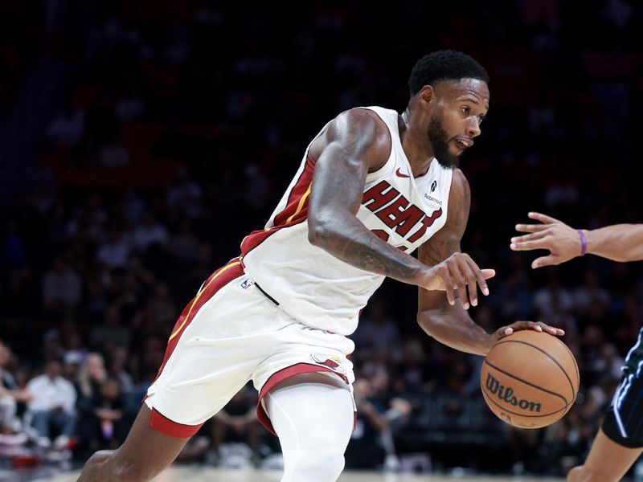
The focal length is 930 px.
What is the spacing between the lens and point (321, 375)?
3900 millimetres

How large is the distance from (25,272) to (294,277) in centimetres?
986

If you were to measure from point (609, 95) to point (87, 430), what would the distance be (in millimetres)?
11361

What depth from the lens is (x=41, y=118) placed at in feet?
56.1

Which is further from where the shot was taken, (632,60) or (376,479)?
(632,60)

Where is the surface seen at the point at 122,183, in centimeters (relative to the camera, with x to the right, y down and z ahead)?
(-330, -95, 1536)

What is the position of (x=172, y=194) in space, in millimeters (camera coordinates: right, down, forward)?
(-2336, -737, 14500)

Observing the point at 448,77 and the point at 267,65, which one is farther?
the point at 267,65

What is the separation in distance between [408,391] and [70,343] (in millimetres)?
4464

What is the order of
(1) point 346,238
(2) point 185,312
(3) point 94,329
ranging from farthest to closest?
(3) point 94,329
(2) point 185,312
(1) point 346,238

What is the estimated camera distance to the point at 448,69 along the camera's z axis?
427 cm

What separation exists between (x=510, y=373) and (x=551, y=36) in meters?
14.8

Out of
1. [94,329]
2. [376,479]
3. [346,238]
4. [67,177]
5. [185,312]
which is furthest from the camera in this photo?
[67,177]

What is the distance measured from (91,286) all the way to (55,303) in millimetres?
557

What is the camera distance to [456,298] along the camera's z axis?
4758 mm

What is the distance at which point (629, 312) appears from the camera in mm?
13047

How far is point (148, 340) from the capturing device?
12.1 meters

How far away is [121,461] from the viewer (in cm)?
419

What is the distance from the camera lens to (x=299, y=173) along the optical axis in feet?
14.3

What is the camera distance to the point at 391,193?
4.19 m

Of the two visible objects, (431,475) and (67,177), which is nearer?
(431,475)

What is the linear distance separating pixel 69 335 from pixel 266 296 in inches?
341

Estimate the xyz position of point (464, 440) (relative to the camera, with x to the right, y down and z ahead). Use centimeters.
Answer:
(177, 247, 1145)
